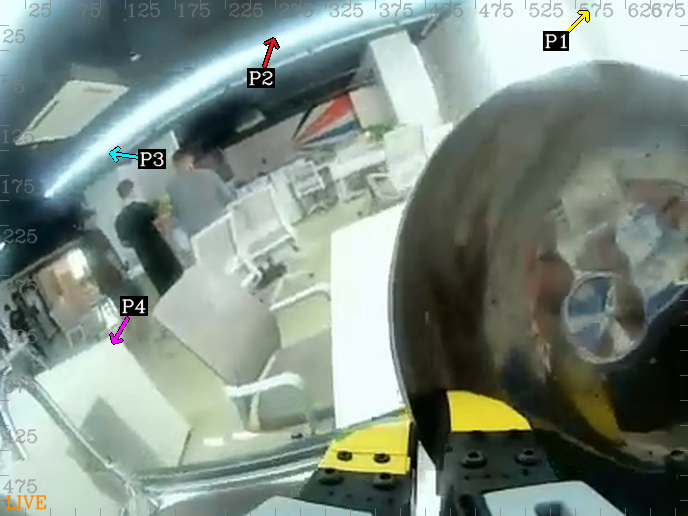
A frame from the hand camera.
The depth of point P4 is 1.65 m.
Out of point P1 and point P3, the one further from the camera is point P3.
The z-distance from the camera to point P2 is 3.67 m.
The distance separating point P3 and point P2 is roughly 2.62 m.
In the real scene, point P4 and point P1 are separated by 4.62 m, point to point.
